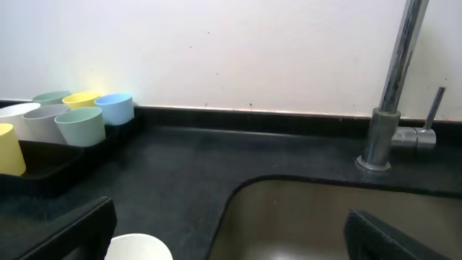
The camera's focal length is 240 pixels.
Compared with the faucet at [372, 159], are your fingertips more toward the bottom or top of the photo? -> The fingertips are nearer the bottom of the photo than the faucet at [372, 159].
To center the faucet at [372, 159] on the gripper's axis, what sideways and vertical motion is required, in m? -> The sideways and vertical offset from the gripper's axis to the faucet at [372, 159] is 0.233m to the right and 0.149m down.
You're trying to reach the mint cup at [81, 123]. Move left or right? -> I'm going with left.
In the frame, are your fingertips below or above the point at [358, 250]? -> The fingertips appear above the point at [358, 250] in the frame.
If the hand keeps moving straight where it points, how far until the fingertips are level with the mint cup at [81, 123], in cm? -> 29.5cm.
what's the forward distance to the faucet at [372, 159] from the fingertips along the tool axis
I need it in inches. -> Around 10.1in to go.
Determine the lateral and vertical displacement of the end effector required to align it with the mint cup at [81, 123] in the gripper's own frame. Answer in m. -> The gripper should go 0.266m to the left and 0.104m down.
